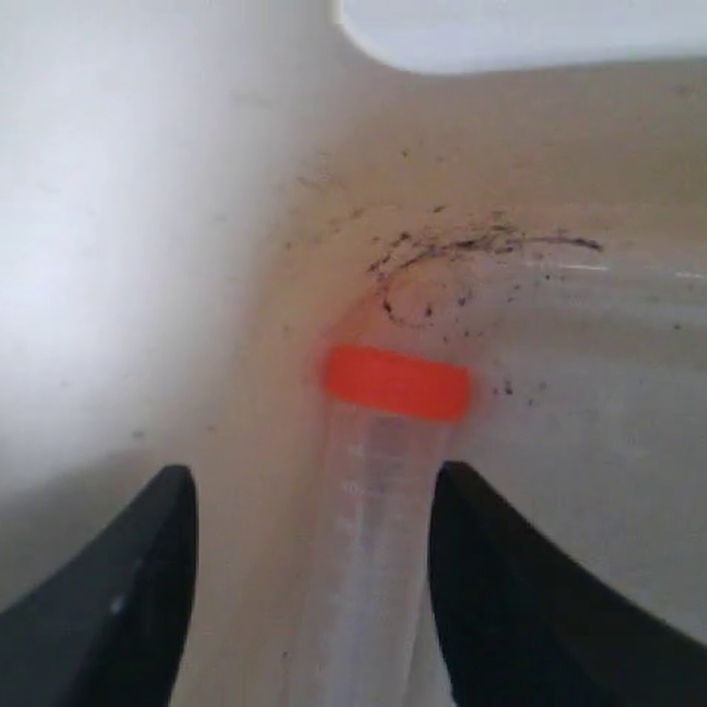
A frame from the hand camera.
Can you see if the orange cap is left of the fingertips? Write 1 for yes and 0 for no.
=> 0
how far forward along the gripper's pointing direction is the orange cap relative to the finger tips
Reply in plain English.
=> Along the tool axis, the orange cap sits beyond the tool tip by 1.8 in.
